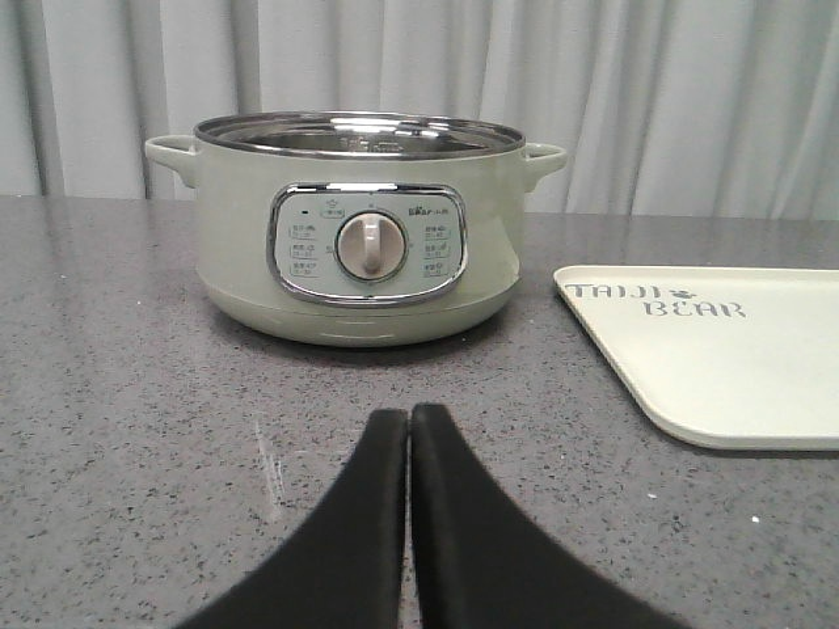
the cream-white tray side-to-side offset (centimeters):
22 right
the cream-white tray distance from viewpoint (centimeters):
44
